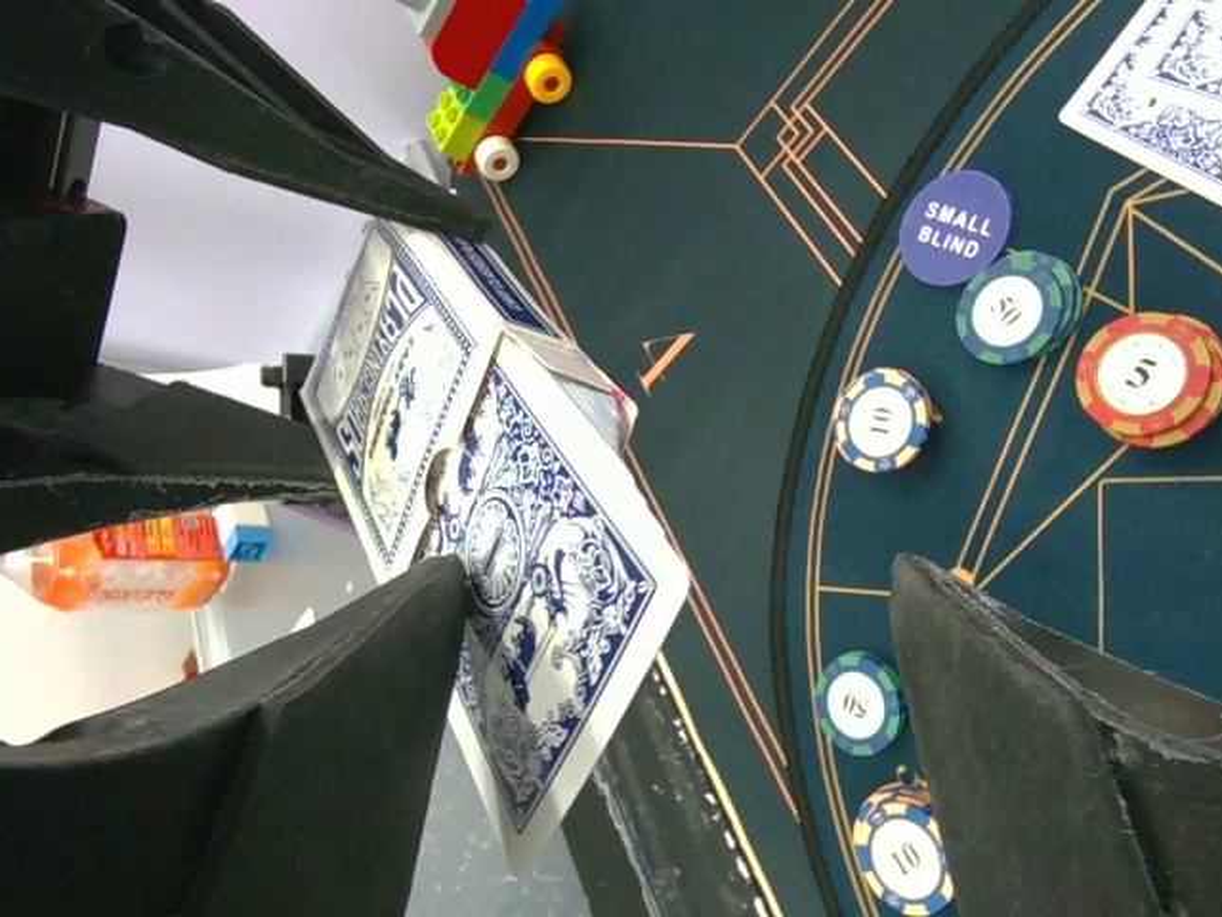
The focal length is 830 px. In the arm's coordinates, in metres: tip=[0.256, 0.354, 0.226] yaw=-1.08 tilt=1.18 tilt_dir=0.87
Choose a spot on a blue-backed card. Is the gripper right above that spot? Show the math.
Blue-backed card: at (543, 520)
Going straight down, the gripper lands at: (674, 616)
Offset right in the image ≈ -0.002 m
Offset up in the image ≈ 0.013 m
Image right, in the arm's axes = (cos(yaw), sin(yaw)) = (cos(-1.08), sin(-1.08)) = (0.471, -0.882)
Image up, in the arm's axes = (-sin(yaw), cos(yaw)) = (0.882, 0.471)
Move = offset right × image right + offset up × image up = -0.002 × (0.471, -0.882) + 0.013 × (0.882, 0.471) = (0.011, 0.008) m
Goal = tip + move = (0.256, 0.354) + (0.011, 0.008) = (0.267, 0.362) m
Distance to move = √(0.011² + 0.008²) = 0.014 m
Lined up (within 0.02 m)? 0.014 < 0.02, so yes
